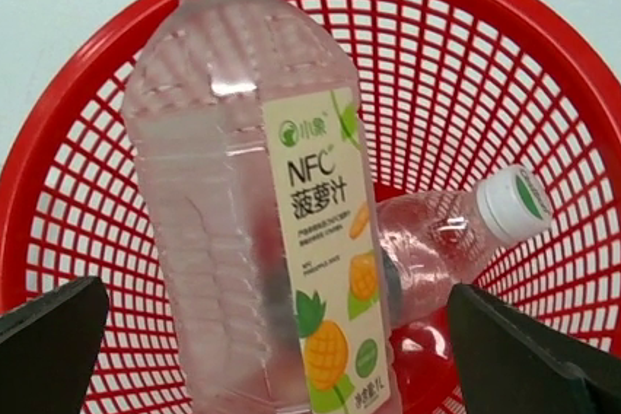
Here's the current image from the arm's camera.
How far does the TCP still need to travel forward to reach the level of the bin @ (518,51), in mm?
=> 136mm
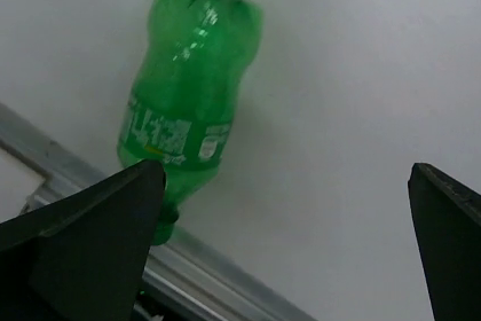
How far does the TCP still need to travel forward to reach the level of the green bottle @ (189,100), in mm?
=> 75mm
